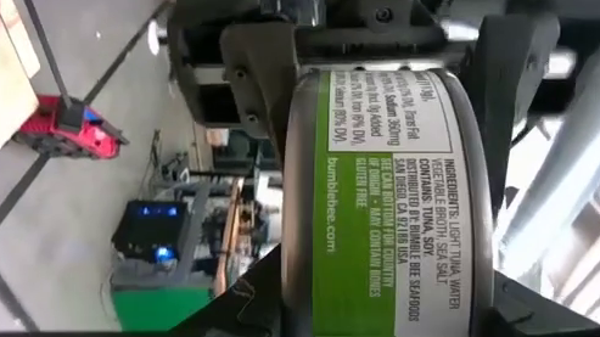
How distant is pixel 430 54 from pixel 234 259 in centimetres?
326.8

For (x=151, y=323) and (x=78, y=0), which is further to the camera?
(x=151, y=323)

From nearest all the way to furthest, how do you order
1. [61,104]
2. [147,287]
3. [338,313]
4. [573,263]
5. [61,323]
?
[338,313] < [61,104] < [61,323] < [573,263] < [147,287]

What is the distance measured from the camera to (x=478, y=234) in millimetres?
63

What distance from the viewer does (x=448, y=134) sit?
0.072 meters

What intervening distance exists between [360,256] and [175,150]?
15.114ft

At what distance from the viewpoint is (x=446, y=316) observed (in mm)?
62

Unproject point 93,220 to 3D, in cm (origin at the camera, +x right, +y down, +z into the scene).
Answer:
(-134.9, 34.5, 267.9)

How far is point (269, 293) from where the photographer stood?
69 mm

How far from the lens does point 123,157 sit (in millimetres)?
3152

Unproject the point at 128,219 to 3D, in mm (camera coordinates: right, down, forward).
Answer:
(-1253, 377, 2990)

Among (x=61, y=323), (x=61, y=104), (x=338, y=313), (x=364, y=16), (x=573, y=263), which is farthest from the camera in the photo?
(x=573, y=263)

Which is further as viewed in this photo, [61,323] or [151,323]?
[151,323]

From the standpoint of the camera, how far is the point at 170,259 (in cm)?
292.3

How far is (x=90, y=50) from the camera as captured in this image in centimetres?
265.7

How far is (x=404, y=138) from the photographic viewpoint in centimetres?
7.2

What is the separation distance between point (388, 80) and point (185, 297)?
3160 millimetres

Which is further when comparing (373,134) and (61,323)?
(61,323)

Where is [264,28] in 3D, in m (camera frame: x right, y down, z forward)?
(-0.013, -0.052, 0.151)

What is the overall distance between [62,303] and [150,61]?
2.186 metres

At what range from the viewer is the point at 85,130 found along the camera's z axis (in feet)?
6.023

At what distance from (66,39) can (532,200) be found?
9.546ft
